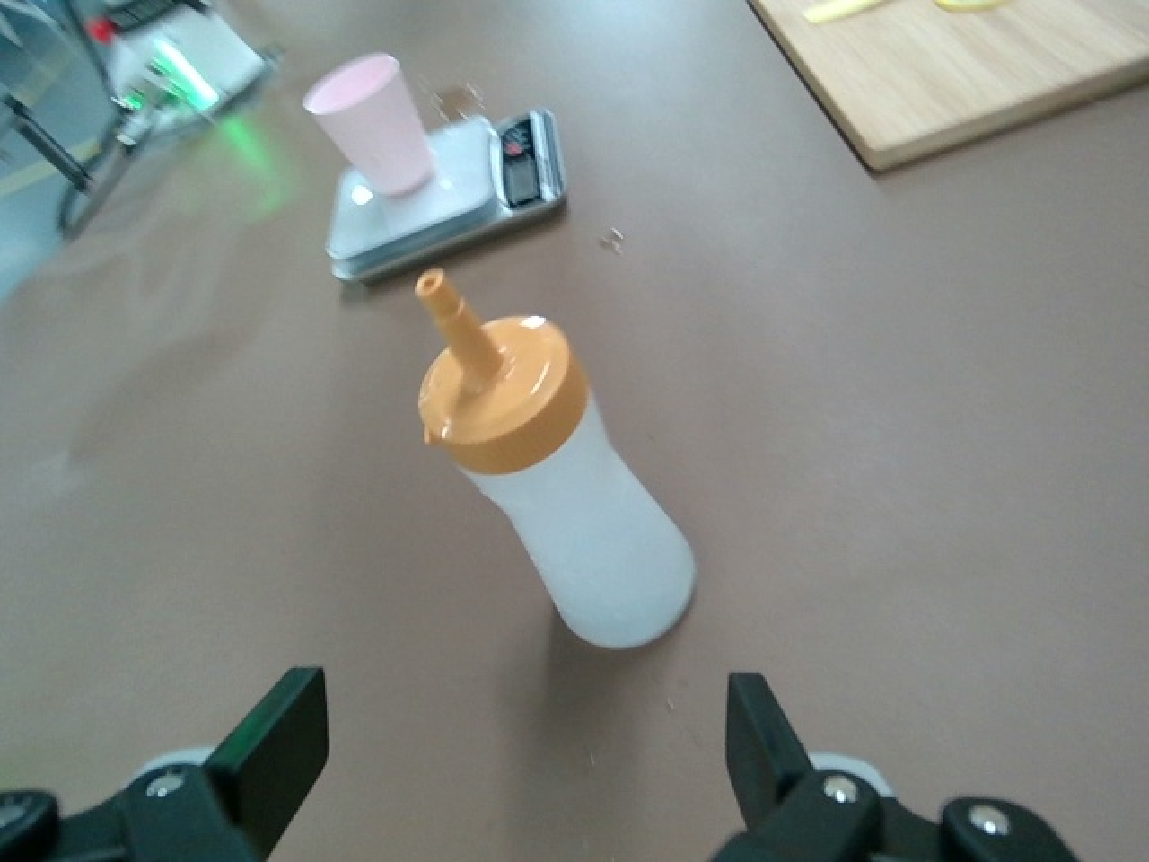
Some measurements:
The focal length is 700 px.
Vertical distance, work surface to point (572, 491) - 11.9 centimeters.
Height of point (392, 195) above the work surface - 3.9 centimeters.
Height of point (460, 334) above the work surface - 18.1 centimeters.
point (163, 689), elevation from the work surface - 0.0 centimeters.
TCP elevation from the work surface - 15.1 centimeters.
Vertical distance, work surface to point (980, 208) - 0.0 centimeters.
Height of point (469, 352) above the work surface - 17.5 centimeters.
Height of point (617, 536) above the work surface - 7.9 centimeters.
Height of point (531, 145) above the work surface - 2.1 centimeters.
